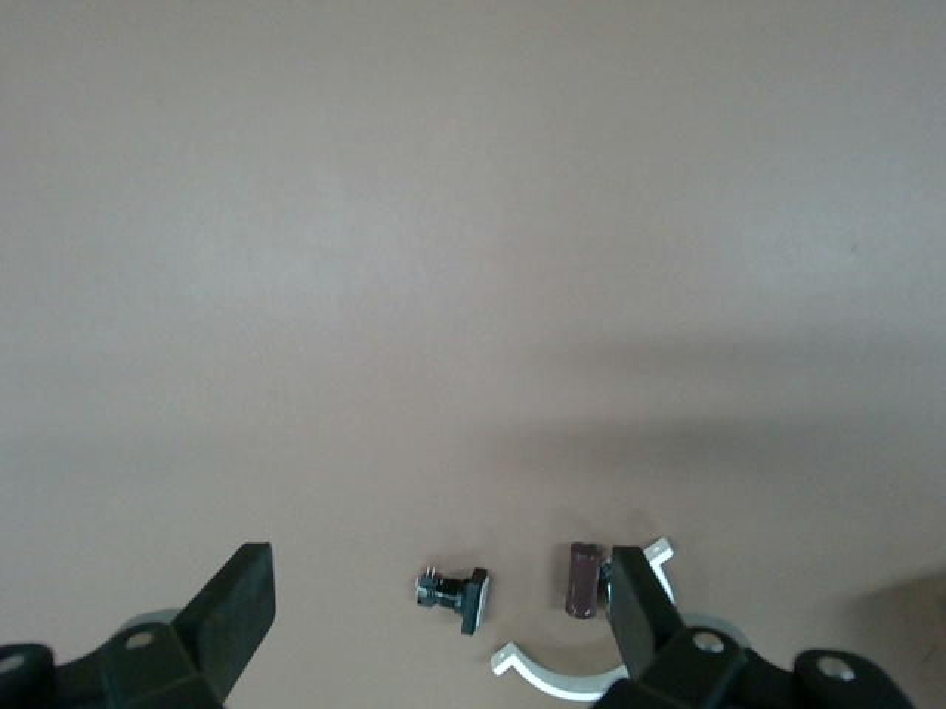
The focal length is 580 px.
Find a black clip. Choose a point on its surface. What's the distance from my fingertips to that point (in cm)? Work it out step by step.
Where the fingertips would meet: pixel (441, 577), depth ≈ 16.4 cm
Black clip: pixel (456, 596), depth ≈ 51.9 cm
Ahead = object depth - fingertip depth = 51.9 - 16.4 = 35.5 cm
Right of the fingertips ≈ -0.9 cm
Down from the fingertips ≈ 15.1 cm
Distance = √(ahead² + right² + down²) = √(35.5² + (-0.9)² + 15.1²) = 38.6 cm
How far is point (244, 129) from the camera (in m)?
0.499
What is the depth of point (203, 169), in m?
0.504
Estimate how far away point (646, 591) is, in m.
0.123
